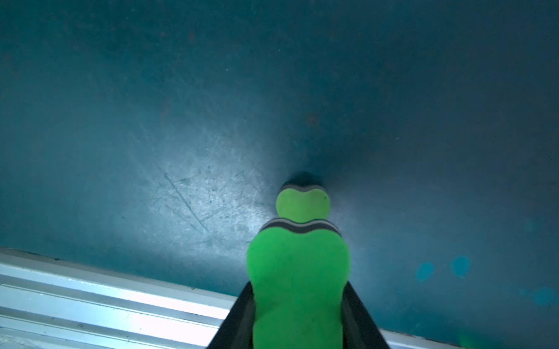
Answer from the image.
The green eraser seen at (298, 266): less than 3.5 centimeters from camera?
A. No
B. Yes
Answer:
A. No
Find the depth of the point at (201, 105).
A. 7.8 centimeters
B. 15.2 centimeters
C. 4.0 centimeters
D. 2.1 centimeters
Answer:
B. 15.2 centimeters
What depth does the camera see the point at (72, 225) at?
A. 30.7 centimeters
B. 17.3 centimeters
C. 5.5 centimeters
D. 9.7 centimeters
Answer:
B. 17.3 centimeters
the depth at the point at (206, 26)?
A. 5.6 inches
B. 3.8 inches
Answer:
A. 5.6 inches
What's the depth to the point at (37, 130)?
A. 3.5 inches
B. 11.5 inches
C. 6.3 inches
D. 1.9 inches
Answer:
C. 6.3 inches
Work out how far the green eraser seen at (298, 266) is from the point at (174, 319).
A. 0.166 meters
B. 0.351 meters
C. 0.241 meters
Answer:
A. 0.166 meters
